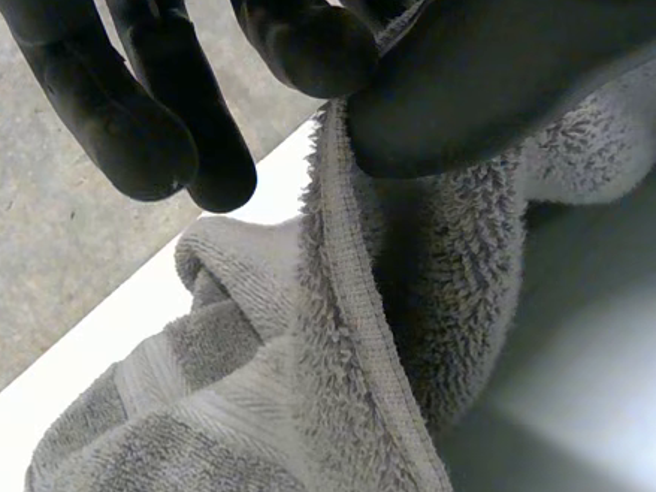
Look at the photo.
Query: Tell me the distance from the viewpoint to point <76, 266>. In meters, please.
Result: It's 0.687 meters away.
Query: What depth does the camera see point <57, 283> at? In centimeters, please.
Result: It's roughly 68.1 centimeters from the lens.
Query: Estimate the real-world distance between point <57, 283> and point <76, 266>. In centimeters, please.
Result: Around 2.8 centimeters, point to point.
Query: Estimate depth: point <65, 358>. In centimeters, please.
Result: 61.9 centimeters or so.
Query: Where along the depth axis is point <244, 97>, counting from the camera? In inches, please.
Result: It's 29.3 inches away.
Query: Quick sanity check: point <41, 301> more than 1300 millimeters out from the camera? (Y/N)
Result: N
